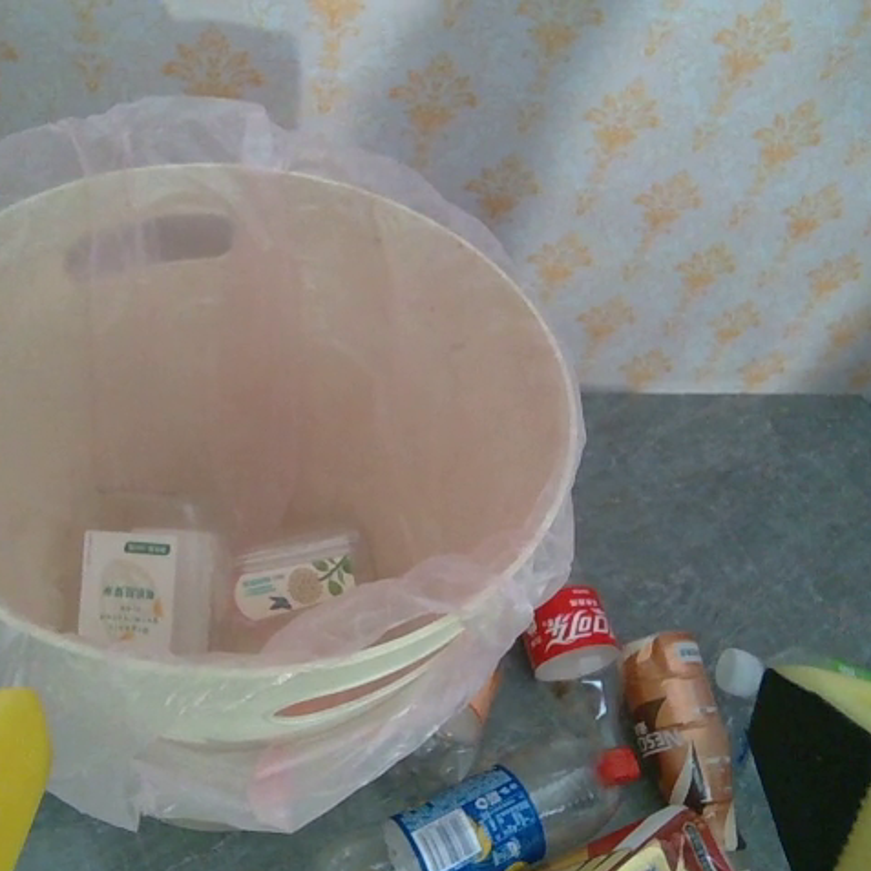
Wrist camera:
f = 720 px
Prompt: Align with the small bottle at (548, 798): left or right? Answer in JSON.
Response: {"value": "right"}

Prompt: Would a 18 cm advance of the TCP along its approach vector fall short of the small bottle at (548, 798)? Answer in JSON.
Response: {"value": true}

